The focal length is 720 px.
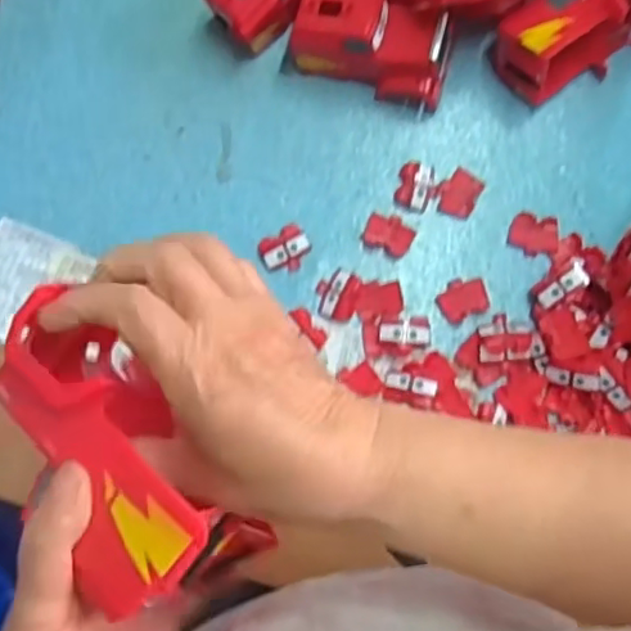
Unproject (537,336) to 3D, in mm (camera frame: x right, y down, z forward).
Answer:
(165, 15, 544)

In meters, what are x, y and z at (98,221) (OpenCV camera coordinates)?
(-0.172, -0.074, 0.568)

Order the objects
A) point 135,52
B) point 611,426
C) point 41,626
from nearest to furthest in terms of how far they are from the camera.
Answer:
point 41,626
point 611,426
point 135,52

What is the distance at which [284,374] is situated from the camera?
0.293 m

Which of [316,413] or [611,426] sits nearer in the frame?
[316,413]

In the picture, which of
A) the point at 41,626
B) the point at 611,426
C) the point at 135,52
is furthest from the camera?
the point at 135,52

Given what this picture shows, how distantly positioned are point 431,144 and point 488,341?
164 millimetres

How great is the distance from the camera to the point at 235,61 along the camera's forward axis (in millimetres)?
589

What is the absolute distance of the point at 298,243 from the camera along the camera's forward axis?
0.564m

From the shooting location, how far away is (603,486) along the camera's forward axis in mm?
287

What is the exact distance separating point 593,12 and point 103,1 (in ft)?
1.283

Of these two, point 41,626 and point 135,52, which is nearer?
point 41,626

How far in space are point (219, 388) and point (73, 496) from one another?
2.60 inches

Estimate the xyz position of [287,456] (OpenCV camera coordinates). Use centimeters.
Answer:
(-1.1, 5.4, 28.1)

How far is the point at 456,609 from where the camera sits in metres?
0.348

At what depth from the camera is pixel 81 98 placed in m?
0.583

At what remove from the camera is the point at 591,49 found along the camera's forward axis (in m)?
0.579

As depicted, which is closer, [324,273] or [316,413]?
[316,413]

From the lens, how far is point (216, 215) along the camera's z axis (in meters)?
0.569

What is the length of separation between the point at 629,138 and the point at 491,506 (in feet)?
1.363

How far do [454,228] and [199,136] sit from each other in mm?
217

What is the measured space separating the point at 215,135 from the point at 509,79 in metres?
0.242

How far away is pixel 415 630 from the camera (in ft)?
1.111
